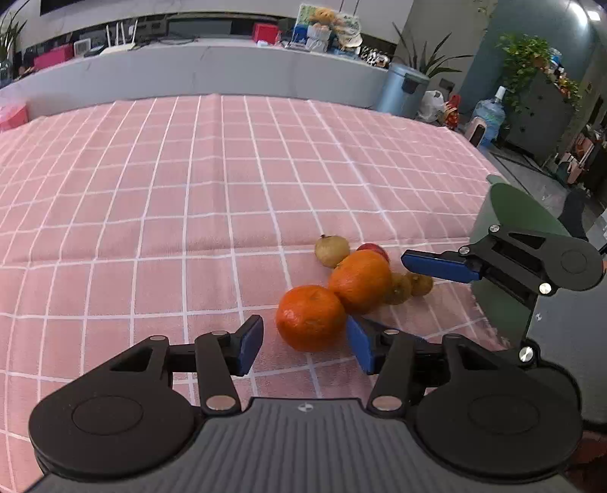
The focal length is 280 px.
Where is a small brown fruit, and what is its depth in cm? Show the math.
Pixel: (399, 293)
Edges: (396, 304), (404, 274)
Size in the image = sqrt((404 - 396)**2 + (304 - 274)**2) = 31 px
Actual size ~ 2.4 cm
Distance = focal length * actual size / size in the image = 280 * 2.4 / 31 = 21.7 cm
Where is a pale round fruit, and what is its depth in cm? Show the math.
Pixel: (332, 250)
Edges: (319, 260), (343, 237)
Size in the image = sqrt((343 - 319)**2 + (260 - 237)**2) = 33 px
Actual size ~ 2.7 cm
Distance = focal length * actual size / size in the image = 280 * 2.7 / 33 = 22.9 cm
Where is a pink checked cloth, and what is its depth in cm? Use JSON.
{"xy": [171, 216], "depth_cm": 23.2}
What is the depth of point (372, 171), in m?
0.35
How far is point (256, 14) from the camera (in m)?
1.25
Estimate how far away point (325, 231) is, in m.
0.26
